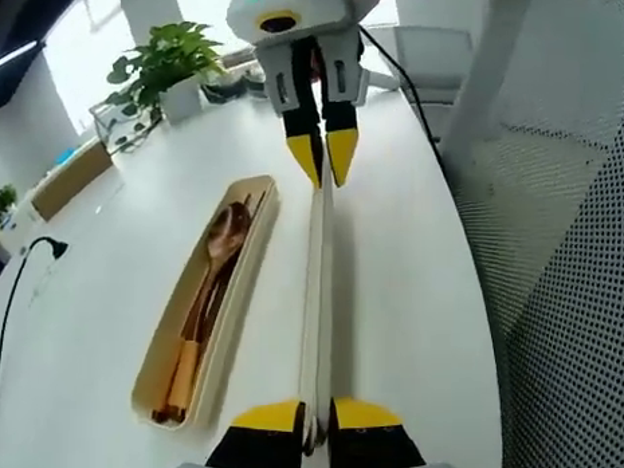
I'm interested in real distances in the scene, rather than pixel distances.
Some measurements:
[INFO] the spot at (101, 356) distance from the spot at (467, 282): 30.5 centimetres
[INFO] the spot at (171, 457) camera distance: 11.6 centimetres
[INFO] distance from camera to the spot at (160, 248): 27.9 centimetres
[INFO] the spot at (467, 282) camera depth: 16.9 centimetres
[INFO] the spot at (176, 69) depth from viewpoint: 73.2 centimetres
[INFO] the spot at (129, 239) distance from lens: 31.6 centimetres
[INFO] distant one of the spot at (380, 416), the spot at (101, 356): the spot at (101, 356)
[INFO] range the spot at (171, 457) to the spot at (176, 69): 98.0 centimetres
